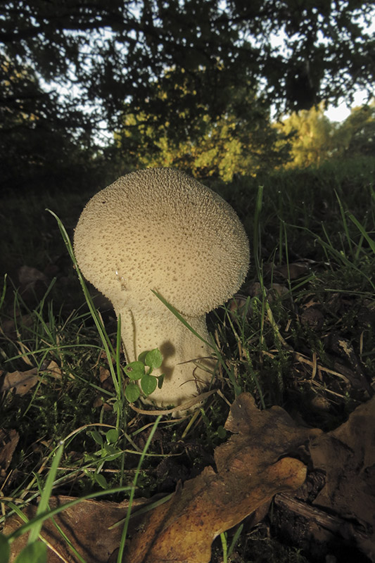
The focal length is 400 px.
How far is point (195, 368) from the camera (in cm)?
15.0
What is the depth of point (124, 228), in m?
0.12
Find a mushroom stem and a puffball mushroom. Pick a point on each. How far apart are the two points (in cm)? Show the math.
Mushroom stem: at (174, 350), depth ≈ 14.5 cm
Puffball mushroom: at (164, 263), depth ≈ 12.4 cm
Gap in the image plane ≈ 3.1 cm
Depth gap = 14.5 − 12.4 = 2.1 cm
Total distance = √(gap in the image plane² + depth gap²) = √(3.1² + 2.1²) = 3.7 cm
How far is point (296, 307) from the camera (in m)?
0.17
